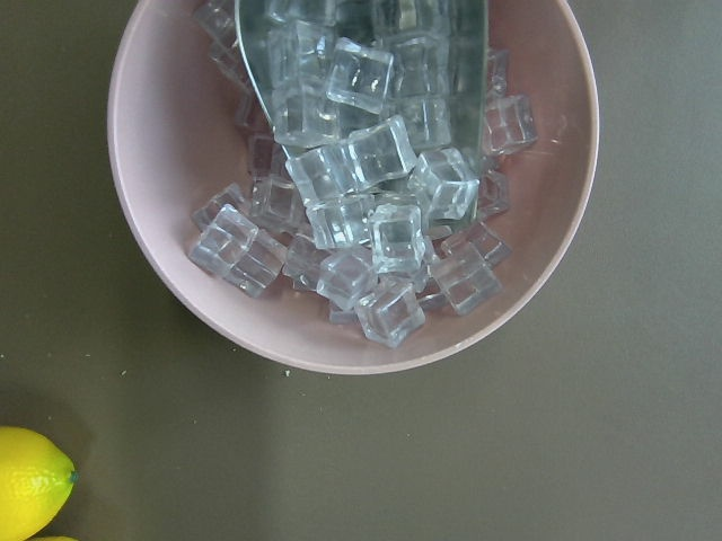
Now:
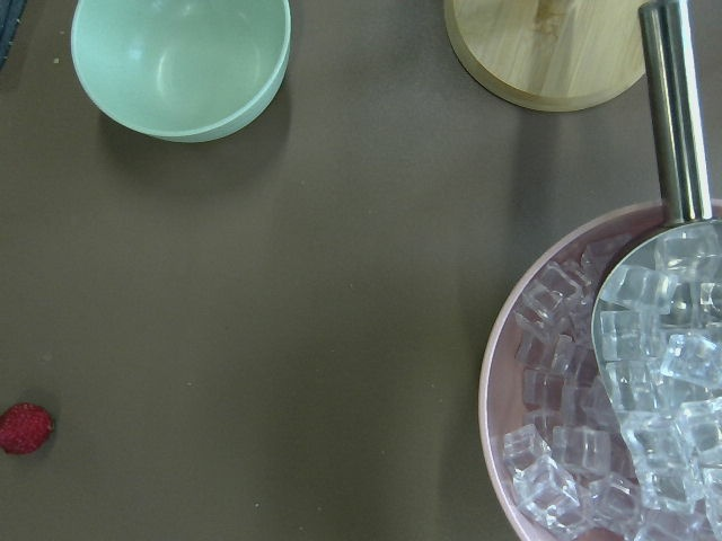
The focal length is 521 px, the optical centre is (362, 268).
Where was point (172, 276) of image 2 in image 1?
out of view
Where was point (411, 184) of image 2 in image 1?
out of view
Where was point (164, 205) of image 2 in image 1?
out of view
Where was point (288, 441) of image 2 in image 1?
[6, 227]
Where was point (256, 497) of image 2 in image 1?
out of view
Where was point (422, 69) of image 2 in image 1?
out of view
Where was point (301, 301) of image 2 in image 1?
[7, 70]
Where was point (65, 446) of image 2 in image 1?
out of view
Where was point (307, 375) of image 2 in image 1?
[21, 155]
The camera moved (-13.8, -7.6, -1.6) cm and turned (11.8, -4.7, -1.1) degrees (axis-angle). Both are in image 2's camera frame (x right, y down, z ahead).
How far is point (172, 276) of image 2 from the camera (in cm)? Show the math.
Same point in image 1: out of view, so can't triangulate
Estimated depth ≈ 35.6 cm
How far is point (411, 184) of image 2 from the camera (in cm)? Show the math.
Same point in image 1: out of view, so can't triangulate
Estimated depth ≈ 35.5 cm
